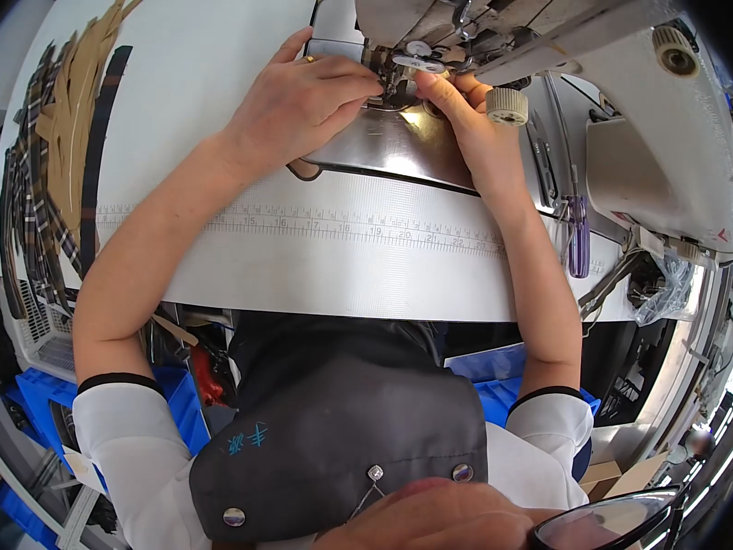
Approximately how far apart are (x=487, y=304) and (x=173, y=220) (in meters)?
0.284

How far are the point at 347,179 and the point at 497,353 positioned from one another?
60.0cm

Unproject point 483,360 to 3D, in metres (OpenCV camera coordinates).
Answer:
(0.294, 0.209, 0.636)

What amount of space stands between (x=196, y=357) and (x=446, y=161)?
887 millimetres

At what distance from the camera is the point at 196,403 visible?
499 mm

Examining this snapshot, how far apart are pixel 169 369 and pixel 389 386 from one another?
1.659 ft

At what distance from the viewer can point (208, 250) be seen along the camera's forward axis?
0.676 feet

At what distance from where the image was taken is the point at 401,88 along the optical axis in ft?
0.646

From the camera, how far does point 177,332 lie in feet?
1.514

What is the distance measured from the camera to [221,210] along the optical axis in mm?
200

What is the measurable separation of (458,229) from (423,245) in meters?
0.037

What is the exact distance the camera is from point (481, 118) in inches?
6.13

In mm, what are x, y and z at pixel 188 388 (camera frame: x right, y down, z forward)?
(-369, 237, 467)

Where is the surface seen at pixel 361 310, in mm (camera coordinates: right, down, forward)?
(-4, 31, 244)

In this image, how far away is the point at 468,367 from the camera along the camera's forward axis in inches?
25.08

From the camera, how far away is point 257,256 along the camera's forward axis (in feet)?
0.706

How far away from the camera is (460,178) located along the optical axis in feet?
0.757
